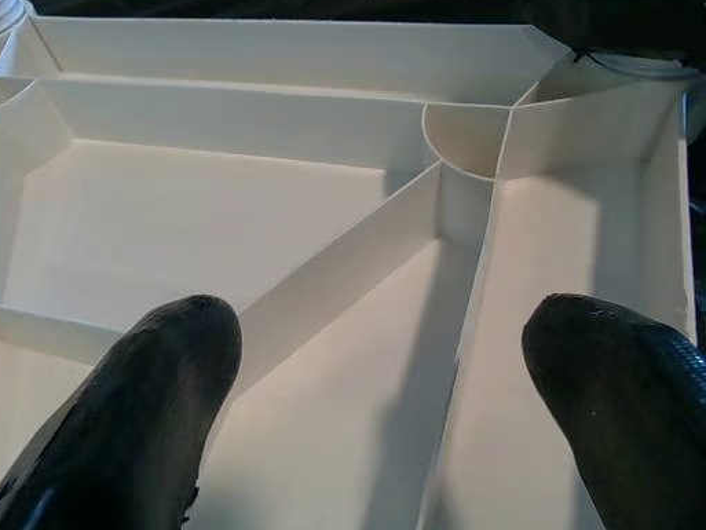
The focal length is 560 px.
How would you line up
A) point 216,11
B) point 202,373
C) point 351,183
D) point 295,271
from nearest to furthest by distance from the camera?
point 202,373 < point 295,271 < point 351,183 < point 216,11

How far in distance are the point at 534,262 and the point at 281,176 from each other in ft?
0.332

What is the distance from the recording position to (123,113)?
23.7 centimetres

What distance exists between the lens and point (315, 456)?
0.480 feet

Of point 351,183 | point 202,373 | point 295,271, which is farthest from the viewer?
point 351,183

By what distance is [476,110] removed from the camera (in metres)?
0.193

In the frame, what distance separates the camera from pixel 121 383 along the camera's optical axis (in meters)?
0.067

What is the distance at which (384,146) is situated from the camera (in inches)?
8.21

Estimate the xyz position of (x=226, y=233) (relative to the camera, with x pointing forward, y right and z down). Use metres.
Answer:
(0.205, -0.047, -0.012)

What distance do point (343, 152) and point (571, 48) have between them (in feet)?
0.291

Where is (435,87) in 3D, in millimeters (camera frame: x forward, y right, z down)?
(222, 32, -70)

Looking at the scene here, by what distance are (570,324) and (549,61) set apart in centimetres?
14.8

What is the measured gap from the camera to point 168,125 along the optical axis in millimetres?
234

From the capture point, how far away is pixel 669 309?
142 mm

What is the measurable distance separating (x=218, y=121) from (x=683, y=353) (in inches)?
7.63

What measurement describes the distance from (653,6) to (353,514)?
0.167 metres

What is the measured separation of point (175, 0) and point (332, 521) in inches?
11.78

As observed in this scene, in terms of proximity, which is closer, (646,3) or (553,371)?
(553,371)

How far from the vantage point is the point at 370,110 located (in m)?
0.201

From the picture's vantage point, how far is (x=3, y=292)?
20.0cm

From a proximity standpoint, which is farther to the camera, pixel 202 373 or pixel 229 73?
pixel 229 73

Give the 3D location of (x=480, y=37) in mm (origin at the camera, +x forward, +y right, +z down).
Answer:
(210, 47, -85)

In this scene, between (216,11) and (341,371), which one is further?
(216,11)
